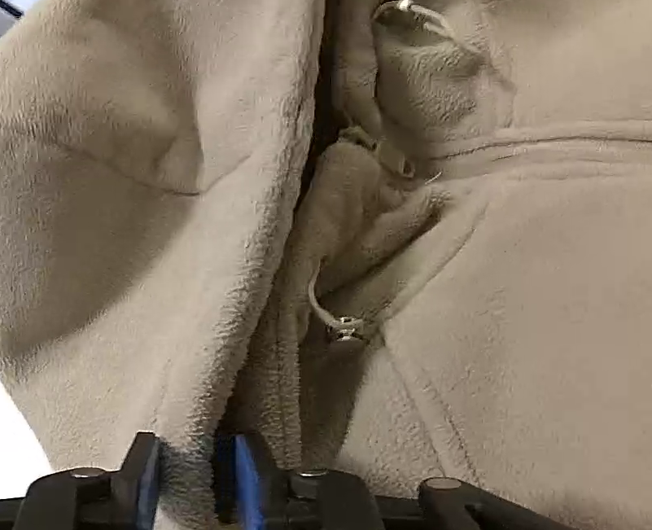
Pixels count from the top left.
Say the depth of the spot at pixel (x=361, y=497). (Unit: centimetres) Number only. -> 9.4
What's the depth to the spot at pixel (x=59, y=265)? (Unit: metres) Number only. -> 0.173
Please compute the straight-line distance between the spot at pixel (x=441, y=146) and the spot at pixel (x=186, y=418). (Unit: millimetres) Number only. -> 132
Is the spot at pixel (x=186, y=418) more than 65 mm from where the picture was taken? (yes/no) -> yes
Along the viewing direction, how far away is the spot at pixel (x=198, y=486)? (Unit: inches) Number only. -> 5.2
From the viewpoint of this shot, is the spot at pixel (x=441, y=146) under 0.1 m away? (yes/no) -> no
